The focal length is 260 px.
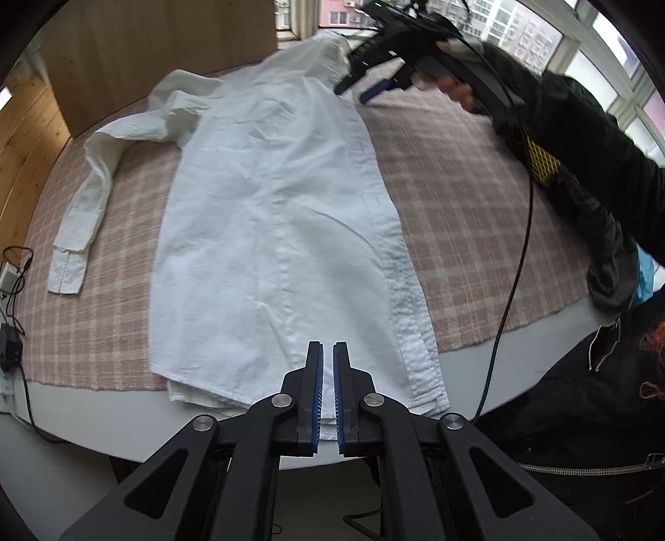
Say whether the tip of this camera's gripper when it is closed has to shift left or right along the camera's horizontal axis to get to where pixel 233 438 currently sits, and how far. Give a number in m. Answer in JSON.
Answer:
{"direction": "left", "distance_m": 0.030}

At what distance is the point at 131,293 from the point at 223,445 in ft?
0.705

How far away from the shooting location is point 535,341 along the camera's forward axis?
19.2cm

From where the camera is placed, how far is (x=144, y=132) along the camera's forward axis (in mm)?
248

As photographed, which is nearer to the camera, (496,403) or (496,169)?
(496,403)

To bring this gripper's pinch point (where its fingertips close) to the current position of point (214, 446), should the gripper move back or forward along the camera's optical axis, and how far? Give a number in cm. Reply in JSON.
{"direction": "back", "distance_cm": 7.2}

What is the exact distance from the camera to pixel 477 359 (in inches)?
7.42

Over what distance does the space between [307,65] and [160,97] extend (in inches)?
10.30

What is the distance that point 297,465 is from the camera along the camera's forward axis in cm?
16.1

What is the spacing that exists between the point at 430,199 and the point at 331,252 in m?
0.115

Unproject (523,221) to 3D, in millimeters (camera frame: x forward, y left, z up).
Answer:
(231, -232, 73)

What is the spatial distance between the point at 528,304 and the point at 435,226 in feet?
0.425

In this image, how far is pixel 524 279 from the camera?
0.208 metres

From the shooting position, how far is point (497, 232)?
0.726ft

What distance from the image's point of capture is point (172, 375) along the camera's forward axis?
0.550 feet

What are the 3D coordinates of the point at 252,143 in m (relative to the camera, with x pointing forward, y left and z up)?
(0.241, 0.084, 0.152)

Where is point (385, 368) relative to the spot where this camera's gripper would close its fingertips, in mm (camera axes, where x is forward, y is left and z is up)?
(52, -43, -31)

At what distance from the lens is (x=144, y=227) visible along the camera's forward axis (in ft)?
0.714

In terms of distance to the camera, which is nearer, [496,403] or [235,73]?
[496,403]

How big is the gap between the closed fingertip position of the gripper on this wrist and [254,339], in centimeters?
8.0

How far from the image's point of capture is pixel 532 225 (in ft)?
0.758

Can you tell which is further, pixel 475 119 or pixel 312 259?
pixel 475 119

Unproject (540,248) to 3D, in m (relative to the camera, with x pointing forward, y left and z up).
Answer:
(0.222, -0.250, 0.040)

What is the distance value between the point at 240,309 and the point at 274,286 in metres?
0.033

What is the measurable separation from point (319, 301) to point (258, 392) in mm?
86
